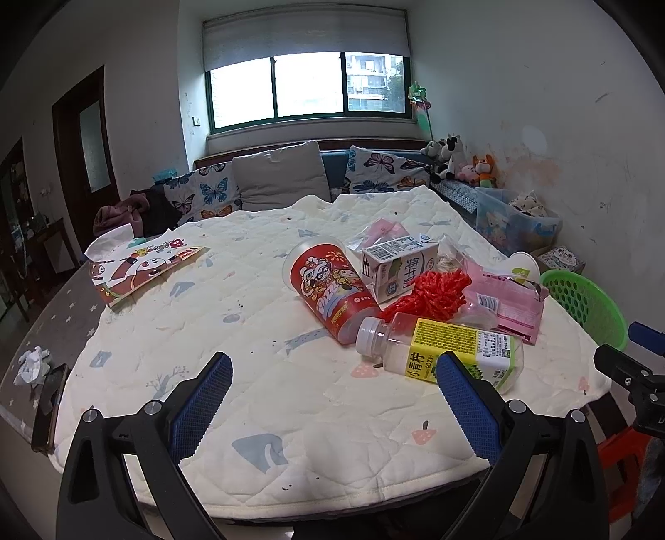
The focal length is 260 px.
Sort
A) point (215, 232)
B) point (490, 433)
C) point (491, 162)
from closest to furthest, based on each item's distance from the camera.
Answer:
point (490, 433), point (215, 232), point (491, 162)

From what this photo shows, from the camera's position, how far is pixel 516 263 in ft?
0.931

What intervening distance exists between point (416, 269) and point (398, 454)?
236 millimetres

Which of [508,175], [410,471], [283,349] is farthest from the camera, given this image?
[508,175]

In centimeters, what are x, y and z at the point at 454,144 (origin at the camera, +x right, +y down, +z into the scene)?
(84.5, -95.3, 143.0)

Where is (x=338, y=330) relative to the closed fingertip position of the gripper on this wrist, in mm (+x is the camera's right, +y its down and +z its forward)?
(8, 13, 122)

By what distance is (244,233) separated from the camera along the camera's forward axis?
557 mm

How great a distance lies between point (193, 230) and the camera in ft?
2.016

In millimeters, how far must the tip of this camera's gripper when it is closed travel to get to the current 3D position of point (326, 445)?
114

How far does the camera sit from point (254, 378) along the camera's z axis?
24.4 centimetres

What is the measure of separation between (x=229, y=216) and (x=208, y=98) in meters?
2.212

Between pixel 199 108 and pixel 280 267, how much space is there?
2301 millimetres

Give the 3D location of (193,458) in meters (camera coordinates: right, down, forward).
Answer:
(-0.122, 0.157, 0.163)

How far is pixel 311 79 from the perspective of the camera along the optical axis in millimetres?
1923

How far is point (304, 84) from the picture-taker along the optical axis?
1943 mm

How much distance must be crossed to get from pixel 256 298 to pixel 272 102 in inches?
97.35

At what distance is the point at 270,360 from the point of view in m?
0.264

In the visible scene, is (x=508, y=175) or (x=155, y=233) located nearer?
(x=508, y=175)

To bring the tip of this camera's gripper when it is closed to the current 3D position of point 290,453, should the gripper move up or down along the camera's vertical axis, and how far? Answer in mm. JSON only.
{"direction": "down", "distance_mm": 108}

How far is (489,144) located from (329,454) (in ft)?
5.827

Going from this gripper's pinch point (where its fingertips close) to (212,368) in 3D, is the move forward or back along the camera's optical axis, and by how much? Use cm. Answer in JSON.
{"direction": "back", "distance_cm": 3.8}

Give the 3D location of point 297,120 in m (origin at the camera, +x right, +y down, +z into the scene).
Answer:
(-0.315, -1.518, 2.033)

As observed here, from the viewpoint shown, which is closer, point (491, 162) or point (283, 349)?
point (283, 349)

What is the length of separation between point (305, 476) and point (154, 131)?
2.266 meters

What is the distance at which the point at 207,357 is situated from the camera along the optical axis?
0.877 feet

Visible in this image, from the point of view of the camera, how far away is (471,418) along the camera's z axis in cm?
7.3

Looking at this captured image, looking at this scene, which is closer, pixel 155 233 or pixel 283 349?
pixel 283 349
